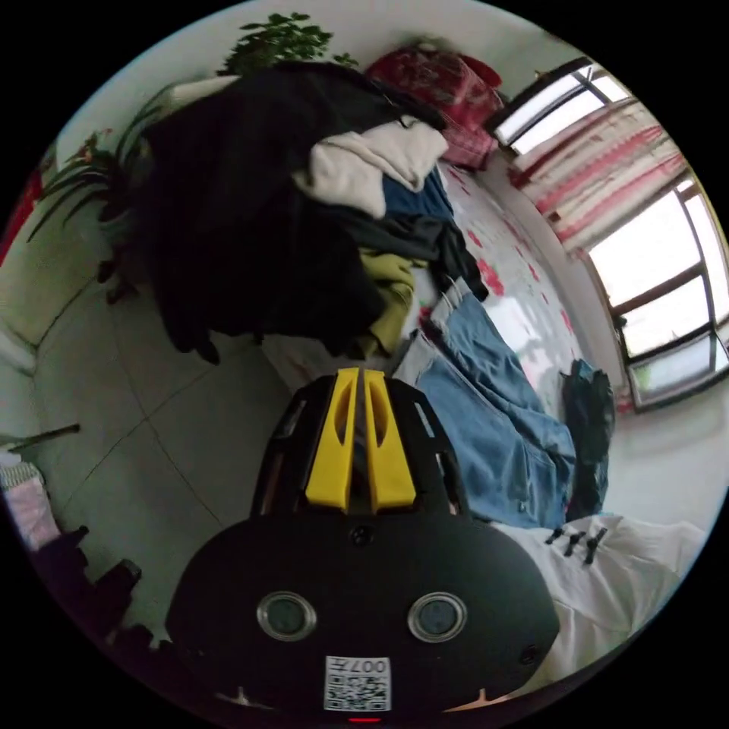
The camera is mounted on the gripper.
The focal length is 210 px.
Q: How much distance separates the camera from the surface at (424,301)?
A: 43.5cm
